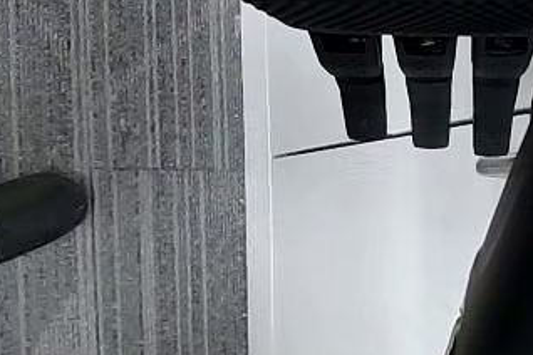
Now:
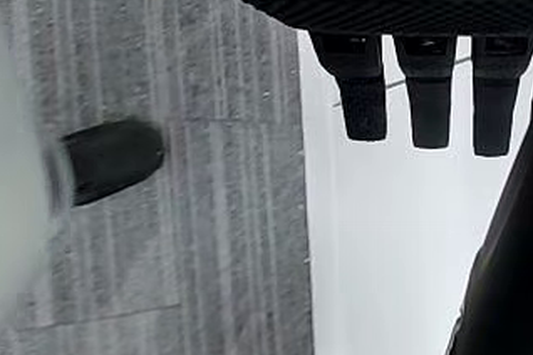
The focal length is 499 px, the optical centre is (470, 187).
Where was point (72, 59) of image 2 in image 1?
out of view
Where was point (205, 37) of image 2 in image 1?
[139, 81]
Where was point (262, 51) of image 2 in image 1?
[201, 94]
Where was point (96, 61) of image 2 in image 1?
[13, 107]
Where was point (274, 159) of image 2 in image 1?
[210, 209]
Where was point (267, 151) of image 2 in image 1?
[203, 201]
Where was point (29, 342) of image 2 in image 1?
out of view
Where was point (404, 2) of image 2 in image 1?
on the gripper
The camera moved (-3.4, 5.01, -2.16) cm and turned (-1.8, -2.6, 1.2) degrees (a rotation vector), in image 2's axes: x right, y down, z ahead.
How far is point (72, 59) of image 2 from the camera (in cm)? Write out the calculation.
Match in image 1: out of view, so can't triangulate
Depth by eye: about 52.8 cm
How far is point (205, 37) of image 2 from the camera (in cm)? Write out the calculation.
Match in image 1: (139, 81)
Lens distortion: small
With the camera's turn undone = (139, 81) rotated by (1.8, 2.6, -1.2) degrees = (166, 74)
Disparity in x = 166 - 205 = -39 px
Pixels from centre = 166 - 470 = -304 px
Depth = (focal length * move right - pixels from centre * move ahead) / disparity = (499 * (-3.4) - (-304) * (-2.16)) / (-39) = (-1696.6 - 656.64) / (-39) = -2353.24 / (-39) = 60.3 cm
